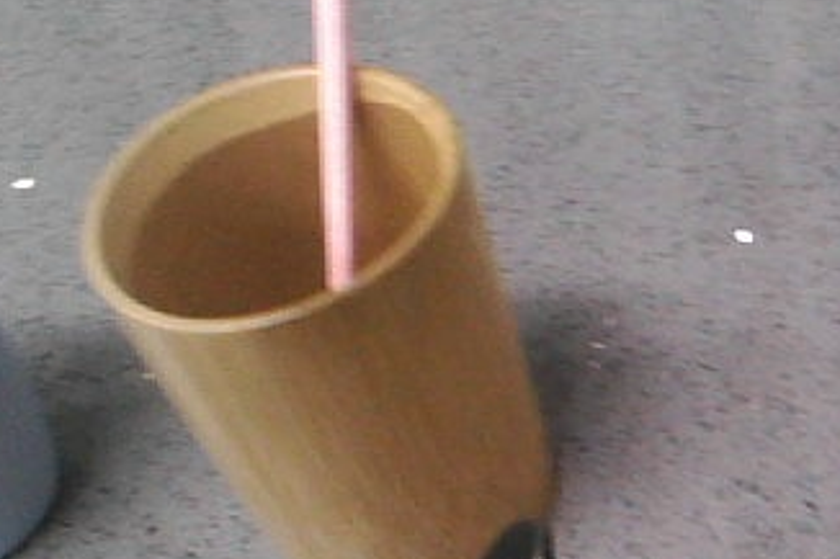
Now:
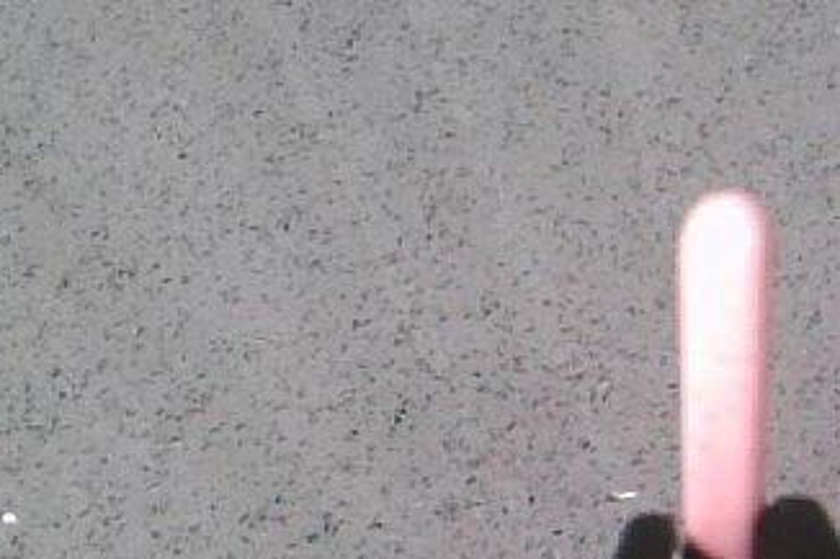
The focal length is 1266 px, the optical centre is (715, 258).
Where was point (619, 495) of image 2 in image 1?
hidden
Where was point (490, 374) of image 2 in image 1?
hidden
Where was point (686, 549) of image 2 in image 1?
on the gripper
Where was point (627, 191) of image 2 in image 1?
[360, 0]
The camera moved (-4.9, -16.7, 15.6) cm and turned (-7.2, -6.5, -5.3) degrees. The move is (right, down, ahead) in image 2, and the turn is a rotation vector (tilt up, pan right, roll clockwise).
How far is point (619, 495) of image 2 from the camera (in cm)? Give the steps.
Same point in image 1: hidden, so can't triangulate
Depth ≈ 32.1 cm
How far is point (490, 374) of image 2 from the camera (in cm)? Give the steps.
Same point in image 1: hidden, so can't triangulate
Depth ≈ 34.5 cm
